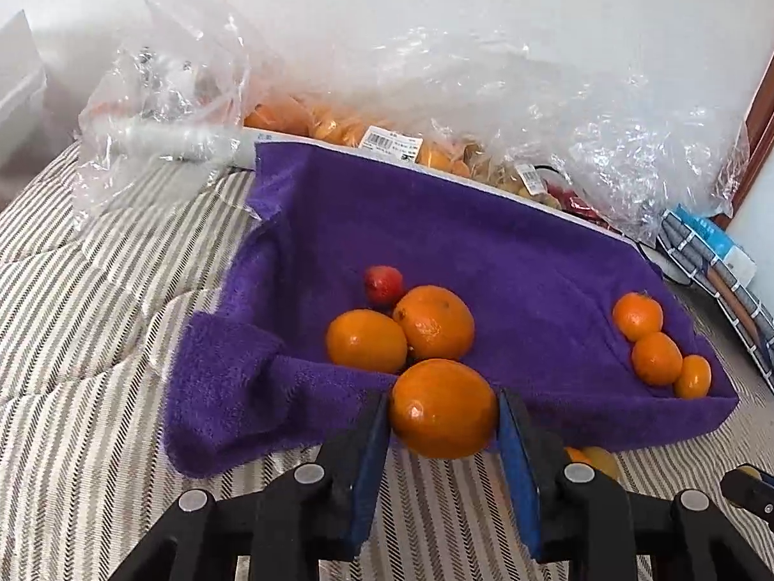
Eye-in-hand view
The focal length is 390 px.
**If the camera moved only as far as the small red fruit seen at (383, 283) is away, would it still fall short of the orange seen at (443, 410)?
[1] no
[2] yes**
1

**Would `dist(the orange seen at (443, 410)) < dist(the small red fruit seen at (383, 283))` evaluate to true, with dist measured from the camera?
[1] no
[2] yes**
2

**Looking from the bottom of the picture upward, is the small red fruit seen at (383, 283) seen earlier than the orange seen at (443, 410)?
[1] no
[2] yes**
1

